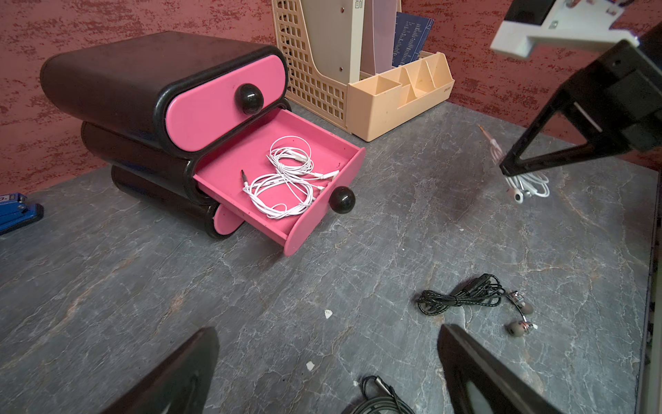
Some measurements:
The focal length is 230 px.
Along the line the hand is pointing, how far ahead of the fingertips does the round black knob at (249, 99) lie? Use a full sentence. Along where the gripper points, the separation between its tips and the round black knob at (249, 99) is 0.206 m.
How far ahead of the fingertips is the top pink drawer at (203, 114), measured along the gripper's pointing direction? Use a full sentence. The gripper's remaining advance to be level with the top pink drawer at (203, 114) is 0.178 m.
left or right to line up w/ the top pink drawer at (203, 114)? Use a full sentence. With the gripper as reference, the top pink drawer at (203, 114) sits to the left.
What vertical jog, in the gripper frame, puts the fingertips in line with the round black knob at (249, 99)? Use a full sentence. In the gripper's frame, the vertical correction needed to align with the round black knob at (249, 99) is 0.070 m up.
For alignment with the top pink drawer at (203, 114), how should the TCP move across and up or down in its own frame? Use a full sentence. The alignment correction needed for the top pink drawer at (203, 114) in the end effector's frame is 0.122 m left and 0.059 m up.
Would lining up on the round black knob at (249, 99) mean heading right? no
